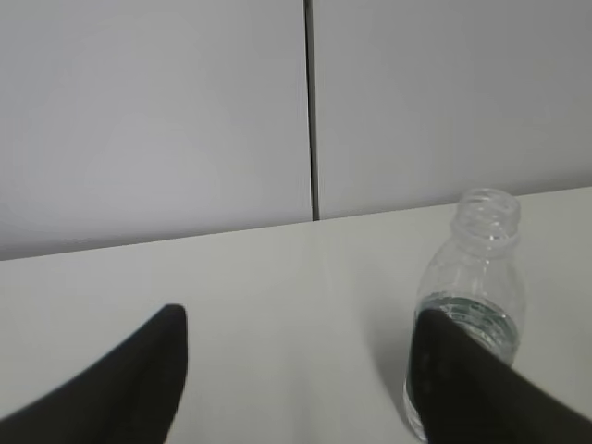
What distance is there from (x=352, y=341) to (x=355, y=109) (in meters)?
0.245

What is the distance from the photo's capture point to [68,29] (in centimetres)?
41.3

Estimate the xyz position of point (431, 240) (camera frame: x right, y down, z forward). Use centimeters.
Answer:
(14.7, 3.6, 49.4)

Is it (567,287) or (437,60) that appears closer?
(567,287)

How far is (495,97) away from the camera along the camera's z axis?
20.33 inches

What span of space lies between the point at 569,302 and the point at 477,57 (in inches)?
10.24

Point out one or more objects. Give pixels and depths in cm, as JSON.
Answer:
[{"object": "bottle", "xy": [474, 300], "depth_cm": 24.6}]

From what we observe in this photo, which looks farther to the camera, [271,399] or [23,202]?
[23,202]

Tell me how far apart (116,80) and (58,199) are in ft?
0.504

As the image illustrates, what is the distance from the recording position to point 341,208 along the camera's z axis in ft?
1.809

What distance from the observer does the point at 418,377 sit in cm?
11.4

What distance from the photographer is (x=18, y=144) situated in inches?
18.31

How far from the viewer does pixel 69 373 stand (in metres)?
0.363

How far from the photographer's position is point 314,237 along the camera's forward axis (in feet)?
1.675

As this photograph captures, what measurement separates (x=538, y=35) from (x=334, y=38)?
0.223 m

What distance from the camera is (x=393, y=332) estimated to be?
38.1cm

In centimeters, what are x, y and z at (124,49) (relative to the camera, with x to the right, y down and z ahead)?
(-16.1, -14.7, 42.9)

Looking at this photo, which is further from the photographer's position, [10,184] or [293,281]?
[10,184]
